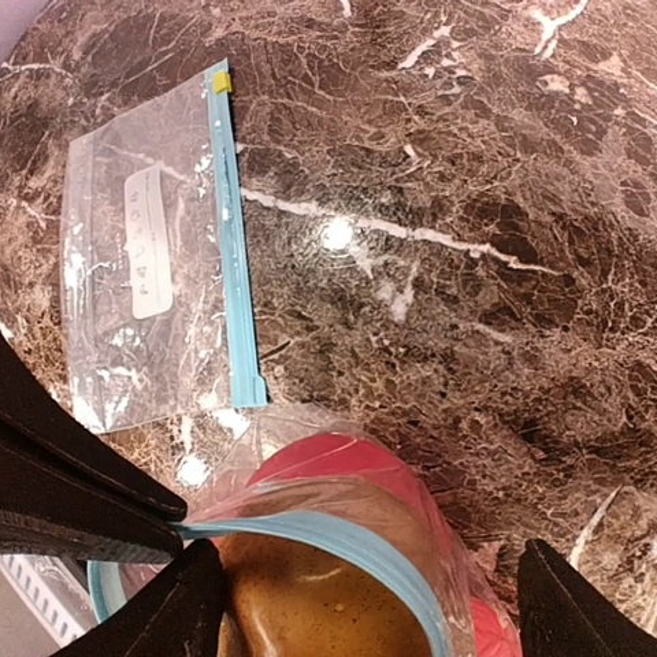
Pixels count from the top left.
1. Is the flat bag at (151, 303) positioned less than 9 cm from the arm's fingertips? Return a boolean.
False
